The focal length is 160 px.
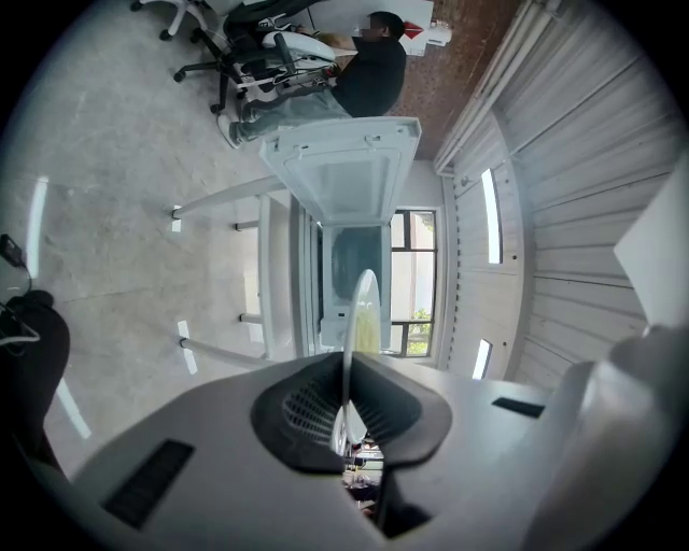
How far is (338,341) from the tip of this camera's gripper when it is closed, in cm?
43.4

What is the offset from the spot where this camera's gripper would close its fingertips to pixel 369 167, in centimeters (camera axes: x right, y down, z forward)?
(3.3, -23.6, 13.4)

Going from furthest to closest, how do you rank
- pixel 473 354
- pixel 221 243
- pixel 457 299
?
1. pixel 457 299
2. pixel 473 354
3. pixel 221 243

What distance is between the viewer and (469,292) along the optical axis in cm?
256.3

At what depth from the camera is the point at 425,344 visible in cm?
345.1

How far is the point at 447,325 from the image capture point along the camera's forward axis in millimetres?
3102

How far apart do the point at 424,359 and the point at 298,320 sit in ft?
13.082

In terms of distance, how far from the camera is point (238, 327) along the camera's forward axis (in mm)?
1080

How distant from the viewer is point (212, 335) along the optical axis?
0.850m

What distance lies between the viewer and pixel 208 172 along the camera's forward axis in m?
0.763

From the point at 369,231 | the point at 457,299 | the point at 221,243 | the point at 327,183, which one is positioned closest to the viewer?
the point at 327,183

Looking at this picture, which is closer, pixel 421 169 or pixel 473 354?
pixel 473 354

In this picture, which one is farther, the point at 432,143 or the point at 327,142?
the point at 432,143

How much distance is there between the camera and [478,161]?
6.272 feet

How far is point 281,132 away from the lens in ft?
0.622

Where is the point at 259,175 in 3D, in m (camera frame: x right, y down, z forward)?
(-0.789, -0.913, 1.257)

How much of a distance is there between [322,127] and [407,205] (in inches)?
140.86

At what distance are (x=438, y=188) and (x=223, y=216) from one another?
3940 mm

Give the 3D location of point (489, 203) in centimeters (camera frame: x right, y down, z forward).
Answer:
(173.8, -86.2, 149.5)

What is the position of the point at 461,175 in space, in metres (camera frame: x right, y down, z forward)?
(2.297, -1.975, 2.534)

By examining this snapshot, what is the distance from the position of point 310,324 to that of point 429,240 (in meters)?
3.628

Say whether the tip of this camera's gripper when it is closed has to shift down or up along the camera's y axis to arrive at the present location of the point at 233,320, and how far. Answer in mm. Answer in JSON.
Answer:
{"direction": "down", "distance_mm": 281}

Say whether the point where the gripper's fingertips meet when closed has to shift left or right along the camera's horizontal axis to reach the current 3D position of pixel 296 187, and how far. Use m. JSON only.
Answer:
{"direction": "left", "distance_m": 0.106}

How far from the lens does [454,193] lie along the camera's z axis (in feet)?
9.479

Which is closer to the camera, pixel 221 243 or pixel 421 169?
pixel 221 243

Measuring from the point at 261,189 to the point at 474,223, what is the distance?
3.236 meters

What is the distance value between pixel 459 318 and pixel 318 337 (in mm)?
3447
